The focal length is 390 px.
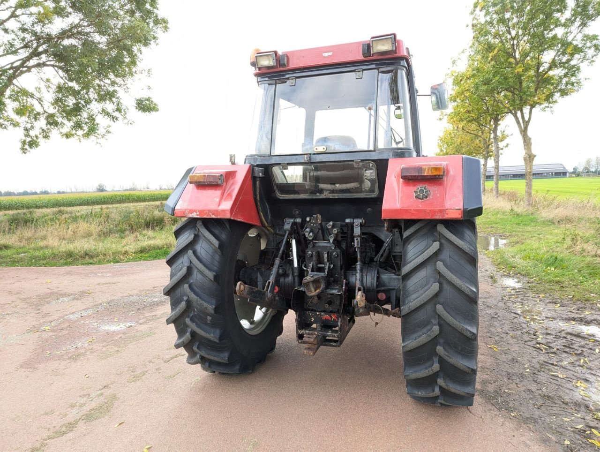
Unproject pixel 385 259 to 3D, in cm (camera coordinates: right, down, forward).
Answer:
(68, 27, 310)

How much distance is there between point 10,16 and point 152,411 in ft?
33.7

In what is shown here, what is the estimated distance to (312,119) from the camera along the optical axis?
10.7 ft

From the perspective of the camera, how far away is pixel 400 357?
3418 mm

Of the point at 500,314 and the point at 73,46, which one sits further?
the point at 73,46

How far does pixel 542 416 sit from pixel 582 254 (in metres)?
5.15

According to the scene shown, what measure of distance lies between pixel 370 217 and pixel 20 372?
337 cm

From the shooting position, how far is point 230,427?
8.17 ft

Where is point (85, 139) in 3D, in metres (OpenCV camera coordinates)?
(-5.85, -2.37, 10.52)

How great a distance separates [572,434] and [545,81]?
42.0ft

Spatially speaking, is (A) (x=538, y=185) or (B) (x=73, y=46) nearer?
(B) (x=73, y=46)

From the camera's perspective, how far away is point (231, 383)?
3053mm

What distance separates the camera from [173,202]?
2988 mm

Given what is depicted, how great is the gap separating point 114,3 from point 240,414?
34.6 ft

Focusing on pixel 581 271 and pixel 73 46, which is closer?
pixel 581 271

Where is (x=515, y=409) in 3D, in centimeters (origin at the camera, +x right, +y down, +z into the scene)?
(144, 123, 258)

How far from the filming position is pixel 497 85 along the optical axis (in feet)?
39.3

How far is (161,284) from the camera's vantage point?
6598 mm

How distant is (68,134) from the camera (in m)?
10.4

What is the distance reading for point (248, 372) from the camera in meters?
3.15

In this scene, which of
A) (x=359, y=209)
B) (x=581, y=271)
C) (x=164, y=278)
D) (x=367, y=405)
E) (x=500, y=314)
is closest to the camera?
(x=367, y=405)

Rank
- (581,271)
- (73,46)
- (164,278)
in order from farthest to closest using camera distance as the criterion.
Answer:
1. (73,46)
2. (164,278)
3. (581,271)

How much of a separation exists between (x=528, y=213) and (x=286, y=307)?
12638mm
